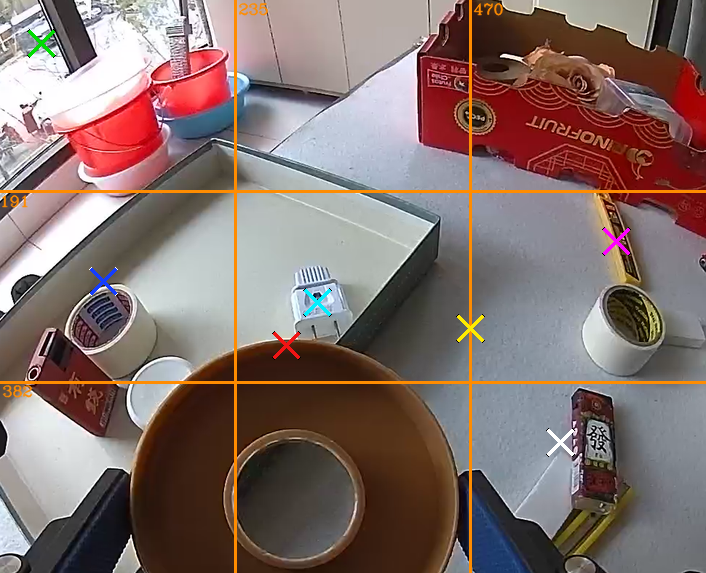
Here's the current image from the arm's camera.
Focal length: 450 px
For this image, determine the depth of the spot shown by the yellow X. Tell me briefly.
About 260 mm.
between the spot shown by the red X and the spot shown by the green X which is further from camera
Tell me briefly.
The spot shown by the green X is farther.
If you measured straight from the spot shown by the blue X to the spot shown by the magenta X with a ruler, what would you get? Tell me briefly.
I'd say 380 mm.
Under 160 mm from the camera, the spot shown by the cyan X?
No
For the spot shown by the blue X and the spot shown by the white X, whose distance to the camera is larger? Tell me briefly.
It's the spot shown by the blue X.
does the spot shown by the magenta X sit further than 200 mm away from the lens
Yes
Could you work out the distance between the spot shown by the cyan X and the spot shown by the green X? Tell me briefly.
~1526 mm
